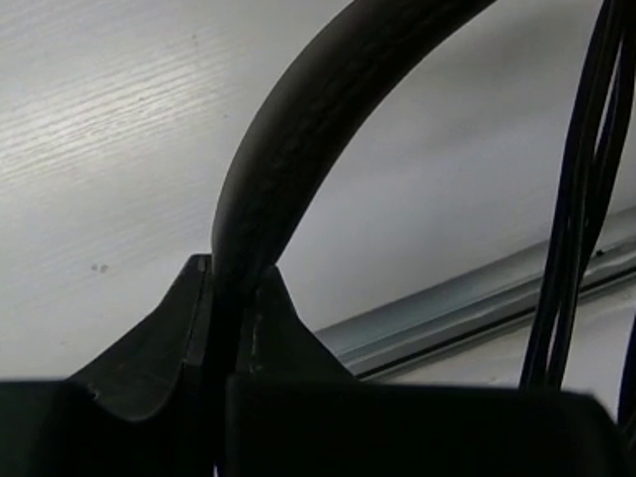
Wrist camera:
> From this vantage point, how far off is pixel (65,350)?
The camera is 379 mm from pixel (65,350).
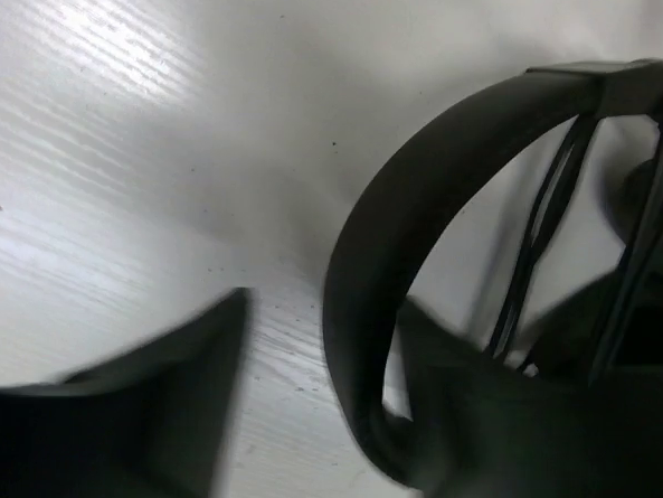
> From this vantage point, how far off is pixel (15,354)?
The camera is 162 mm from pixel (15,354).
